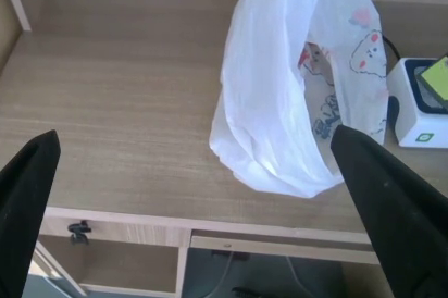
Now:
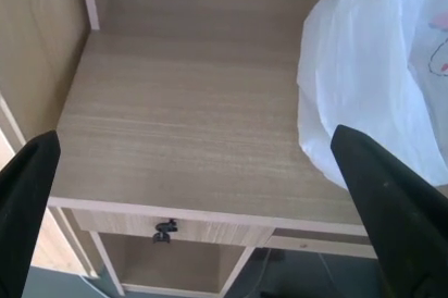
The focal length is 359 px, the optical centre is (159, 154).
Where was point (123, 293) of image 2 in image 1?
[84, 293]
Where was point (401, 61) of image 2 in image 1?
[286, 59]
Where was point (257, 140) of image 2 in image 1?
[171, 140]
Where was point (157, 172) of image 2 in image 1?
[66, 173]
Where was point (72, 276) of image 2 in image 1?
[34, 277]
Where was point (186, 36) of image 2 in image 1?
[117, 36]
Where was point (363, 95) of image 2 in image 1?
[258, 94]
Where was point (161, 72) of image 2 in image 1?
[86, 72]
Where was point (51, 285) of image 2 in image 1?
hidden
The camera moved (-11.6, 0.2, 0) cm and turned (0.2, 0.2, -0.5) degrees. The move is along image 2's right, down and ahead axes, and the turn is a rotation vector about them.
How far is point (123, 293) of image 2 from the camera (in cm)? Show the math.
Match in image 1: (84, 293)
Lens distortion: small
Corrected for the turn = (84, 293) rotated by (-0.2, -0.2, 0.5) degrees = (81, 294)
Disparity in x = 81 - 123 = -42 px
Pixels from centre = 81 - 159 = -78 px
Depth = (focal length * move right - pixels from centre * move ahead) / disparity = (359 * (-11.6) - (-78) * 0) / (-42) = (-4164.4 - 0) / (-42) = -4164.4 / (-42) = 99.2 cm
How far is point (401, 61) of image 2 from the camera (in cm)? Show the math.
Match in image 1: (286, 59)
Lens distortion: small
Corrected for the turn = (286, 59) rotated by (-0.2, -0.2, 0.5) degrees = (285, 62)
Disparity in x = 285 - 401 = -116 px
Pixels from centre = 285 - 159 = 126 px
Depth = (focal length * move right - pixels from centre * move ahead) / disparity = (359 * (-11.6) - 126 * 0) / (-116) = (-4164.4 - 0) / (-116) = -4164.4 / (-116) = 35.9 cm
